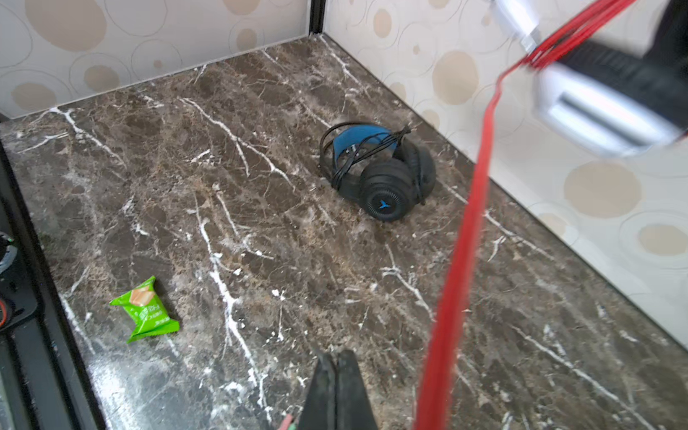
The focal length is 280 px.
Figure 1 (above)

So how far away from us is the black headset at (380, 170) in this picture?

I'd say 43.6 centimeters.

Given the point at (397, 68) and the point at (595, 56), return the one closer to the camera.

The point at (595, 56) is closest.

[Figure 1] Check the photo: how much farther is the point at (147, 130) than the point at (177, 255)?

Around 9.6 centimeters deeper.

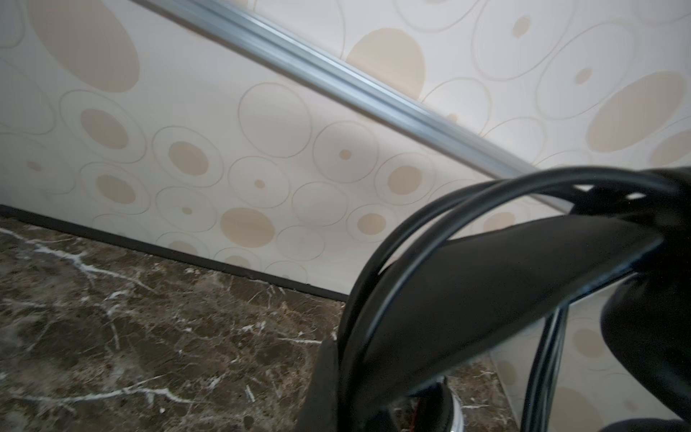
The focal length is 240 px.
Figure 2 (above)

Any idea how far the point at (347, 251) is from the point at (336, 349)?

Looks like 45.3 centimeters.

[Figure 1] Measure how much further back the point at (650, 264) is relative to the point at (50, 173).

Depth difference is 8.2 centimeters.

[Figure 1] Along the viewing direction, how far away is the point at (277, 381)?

That's 35.6 centimeters.

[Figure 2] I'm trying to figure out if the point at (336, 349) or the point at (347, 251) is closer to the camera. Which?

Pretty sure it's the point at (336, 349).

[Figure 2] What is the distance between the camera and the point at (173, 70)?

About 30.5 centimeters.

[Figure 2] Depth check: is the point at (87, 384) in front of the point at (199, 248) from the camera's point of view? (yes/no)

yes

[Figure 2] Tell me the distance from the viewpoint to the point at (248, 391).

About 39.8 centimeters from the camera.

